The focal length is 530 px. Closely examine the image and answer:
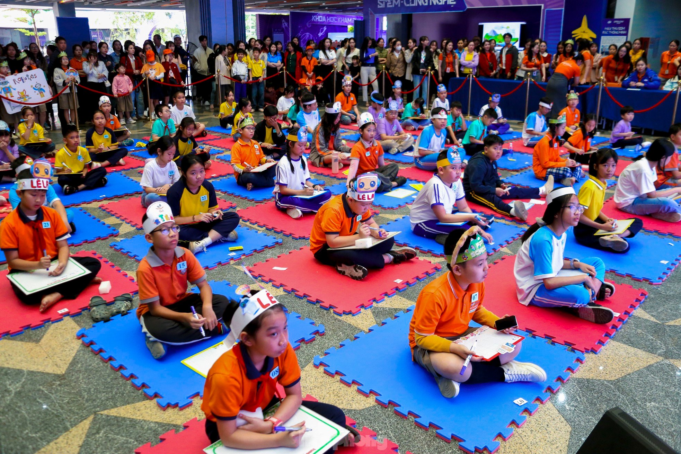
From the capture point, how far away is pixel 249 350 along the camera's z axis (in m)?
2.79

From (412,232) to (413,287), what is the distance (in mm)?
1661

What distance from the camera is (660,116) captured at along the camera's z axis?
498 inches

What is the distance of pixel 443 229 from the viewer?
264 inches

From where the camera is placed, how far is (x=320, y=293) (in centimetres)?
537

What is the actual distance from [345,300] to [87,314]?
246 cm

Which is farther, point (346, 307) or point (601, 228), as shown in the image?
point (601, 228)

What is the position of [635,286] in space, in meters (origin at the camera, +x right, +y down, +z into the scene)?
(3.14, 0.64, 5.59)

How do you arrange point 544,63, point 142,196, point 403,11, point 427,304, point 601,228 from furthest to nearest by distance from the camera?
point 403,11, point 544,63, point 142,196, point 601,228, point 427,304

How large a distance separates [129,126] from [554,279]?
501 inches

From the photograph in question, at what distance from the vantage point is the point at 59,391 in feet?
12.8

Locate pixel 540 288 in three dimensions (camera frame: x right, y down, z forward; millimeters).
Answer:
(1867, 576, 4906)

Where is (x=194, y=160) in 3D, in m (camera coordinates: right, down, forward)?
(-1.68, -0.77, 6.08)

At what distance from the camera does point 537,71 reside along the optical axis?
15719mm

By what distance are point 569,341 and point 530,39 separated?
16365mm

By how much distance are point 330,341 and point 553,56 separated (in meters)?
14.7

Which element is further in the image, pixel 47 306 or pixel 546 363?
pixel 47 306

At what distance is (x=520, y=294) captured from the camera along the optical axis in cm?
509

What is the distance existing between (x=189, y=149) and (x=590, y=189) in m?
6.76

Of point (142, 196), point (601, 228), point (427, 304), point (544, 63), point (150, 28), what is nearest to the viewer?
point (427, 304)

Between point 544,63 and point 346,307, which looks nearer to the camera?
point 346,307

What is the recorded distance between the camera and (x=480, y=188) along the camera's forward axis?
802cm

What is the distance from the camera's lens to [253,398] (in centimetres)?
287
